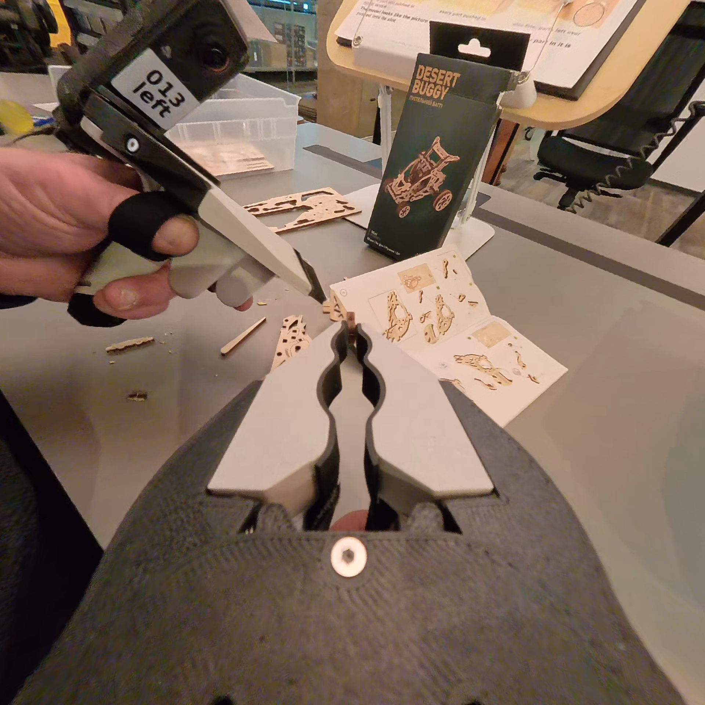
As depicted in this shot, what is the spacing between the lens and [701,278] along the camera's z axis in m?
0.44

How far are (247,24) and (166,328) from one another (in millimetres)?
731

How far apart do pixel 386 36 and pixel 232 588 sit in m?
0.49

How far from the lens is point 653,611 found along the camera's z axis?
162 millimetres

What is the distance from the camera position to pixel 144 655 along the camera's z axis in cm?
3.9

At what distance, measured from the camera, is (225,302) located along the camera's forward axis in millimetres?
205

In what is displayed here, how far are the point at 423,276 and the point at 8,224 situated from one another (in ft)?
0.91

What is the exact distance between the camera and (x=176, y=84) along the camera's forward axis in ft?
0.59

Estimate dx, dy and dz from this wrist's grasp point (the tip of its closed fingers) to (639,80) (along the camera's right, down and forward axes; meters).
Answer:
(1.430, -1.339, 1.320)

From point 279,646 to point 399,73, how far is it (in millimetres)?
452

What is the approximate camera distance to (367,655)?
40 millimetres

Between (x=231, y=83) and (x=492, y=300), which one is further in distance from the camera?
(x=231, y=83)

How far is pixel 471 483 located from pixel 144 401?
22.8cm

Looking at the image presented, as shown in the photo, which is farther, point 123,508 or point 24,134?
point 24,134

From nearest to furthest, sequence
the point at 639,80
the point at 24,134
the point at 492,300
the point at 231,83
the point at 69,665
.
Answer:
the point at 69,665 → the point at 492,300 → the point at 24,134 → the point at 231,83 → the point at 639,80

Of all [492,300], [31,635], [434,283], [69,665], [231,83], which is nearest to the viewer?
[69,665]

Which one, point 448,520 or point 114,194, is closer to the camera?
point 448,520

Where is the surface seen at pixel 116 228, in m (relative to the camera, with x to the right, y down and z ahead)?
(-0.112, -0.059, 0.141)

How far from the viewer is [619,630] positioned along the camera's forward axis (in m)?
0.04

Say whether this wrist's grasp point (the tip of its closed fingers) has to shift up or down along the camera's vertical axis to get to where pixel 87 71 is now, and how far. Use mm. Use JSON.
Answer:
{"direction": "up", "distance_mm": 138}

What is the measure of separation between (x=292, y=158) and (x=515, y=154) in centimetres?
405.2

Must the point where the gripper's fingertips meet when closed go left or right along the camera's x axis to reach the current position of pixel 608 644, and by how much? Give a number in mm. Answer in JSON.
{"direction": "right", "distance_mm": 37}

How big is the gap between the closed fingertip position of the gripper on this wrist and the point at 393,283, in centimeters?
13.5

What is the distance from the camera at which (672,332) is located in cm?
33.7

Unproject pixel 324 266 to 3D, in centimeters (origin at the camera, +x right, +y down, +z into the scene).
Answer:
(-3.3, -10.1, 34.8)

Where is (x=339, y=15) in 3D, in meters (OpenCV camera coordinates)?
(-0.016, -0.416, 0.365)

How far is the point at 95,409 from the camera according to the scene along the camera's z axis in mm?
203
